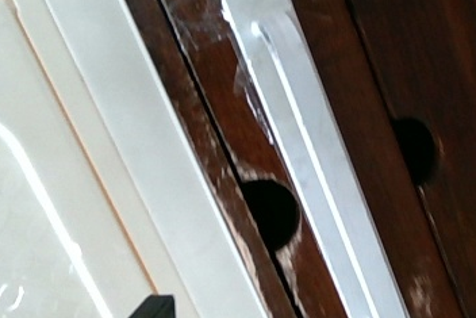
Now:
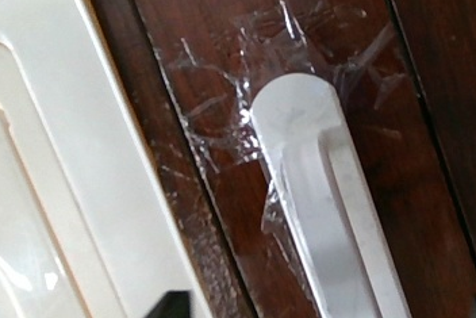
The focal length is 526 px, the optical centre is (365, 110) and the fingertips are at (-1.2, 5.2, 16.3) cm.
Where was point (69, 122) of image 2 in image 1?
[72, 8]
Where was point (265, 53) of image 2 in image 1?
out of view
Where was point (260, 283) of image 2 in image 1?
[233, 135]
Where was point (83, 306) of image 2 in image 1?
[87, 161]
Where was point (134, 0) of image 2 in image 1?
out of view
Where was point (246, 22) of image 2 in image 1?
out of view
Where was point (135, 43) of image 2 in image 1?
out of view
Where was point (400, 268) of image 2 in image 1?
[338, 117]
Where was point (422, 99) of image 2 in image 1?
out of view
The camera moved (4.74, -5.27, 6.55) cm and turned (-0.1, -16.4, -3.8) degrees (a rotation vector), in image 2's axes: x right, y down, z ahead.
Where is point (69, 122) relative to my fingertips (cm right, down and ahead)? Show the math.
Same point in image 1: (72, 8)
Lens distortion: small
Corrected for the turn = (72, 8) rotated by (0.1, 16.4, 3.8) degrees = (252, 5)
Disparity in x = 252 - 69 = 183 px
Pixels from centre = 252 - 365 = -113 px
Depth = (focal length * move right - pixels from centre * move ahead) / disparity = (526 * 4.74 - (-113) * 6.55) / 183 = (2493.24 - (-740.15)) / 183 = 3233.39 / 183 = 17.7 cm
Right of the camera = (x - centre x) * depth / focal length = (69 - 365) * 17.7 / 526 = -10.0 cm
Down from the camera = (y - centre y) * depth / focal length = (122 - 110) * 17.7 / 526 = 0.4 cm
Offset = (right, down, depth) - fingertips = (-10.0, 0.4, 17.7) - (-1.2, 5.2, 16.3) = (-8.8, -4.8, 1.4) cm
Would closing now pinch that exact spot? no
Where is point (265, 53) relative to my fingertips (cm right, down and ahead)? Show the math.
Same point in image 1: out of view, so can't triangulate
Depth ~ 18.0 cm
Right of the camera = (x - centre x) * depth / focal length = (265 - 365) * 18.0 / 526 = -3.4 cm
Down from the camera = (y - centre y) * depth / focal length = (53 - 110) * 18.0 / 526 = -2.0 cm
Offset = (right, down, depth) - fingertips = (-3.4, -2.0, 18.0) - (-1.2, 5.2, 16.3) = (-2.2, -7.2, 1.7) cm
Would closing now pinch that exact spot? no
